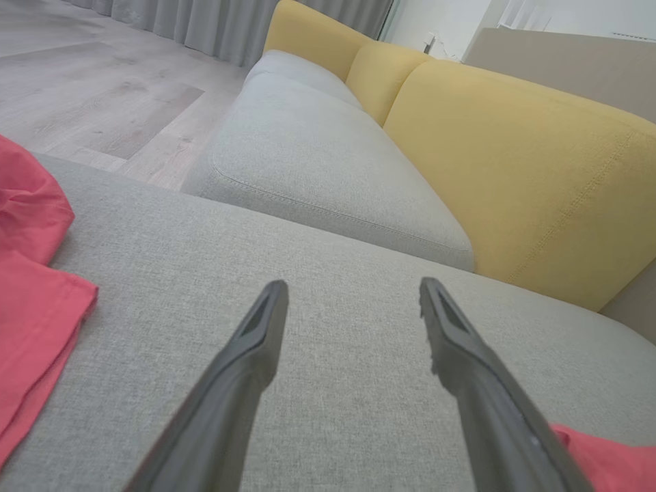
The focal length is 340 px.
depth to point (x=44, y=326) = 175 millimeters
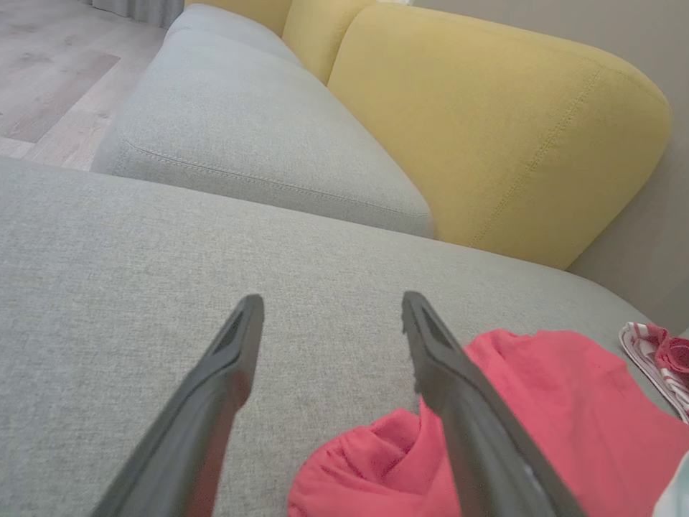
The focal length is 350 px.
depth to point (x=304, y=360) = 204 millimeters
